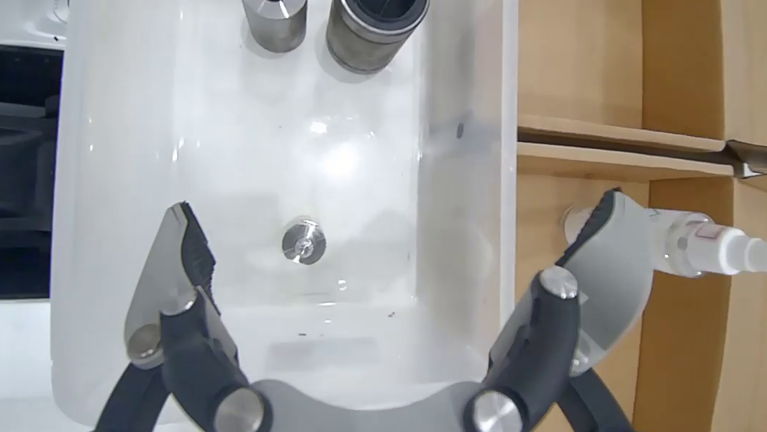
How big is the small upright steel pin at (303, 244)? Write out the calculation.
Actual span ≈ 2.5 cm
Edge pixels: (295, 262), (314, 221)
Span in pixels = √((314 − 295)² + (262 − 221)²) = 45 px
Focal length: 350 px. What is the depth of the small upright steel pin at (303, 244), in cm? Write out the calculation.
Distance = focal length × actual span ÷ span in pixels = 350 × 2.5 ÷ 45 = 19.4 cm
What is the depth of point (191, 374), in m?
0.07
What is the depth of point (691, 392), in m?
0.26
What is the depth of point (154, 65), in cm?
21.8
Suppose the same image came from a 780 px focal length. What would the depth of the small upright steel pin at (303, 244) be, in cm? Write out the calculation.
Distance = focal length × actual span ÷ span in pixels = 780 × 2.5 ÷ 45 = 43.3 cm
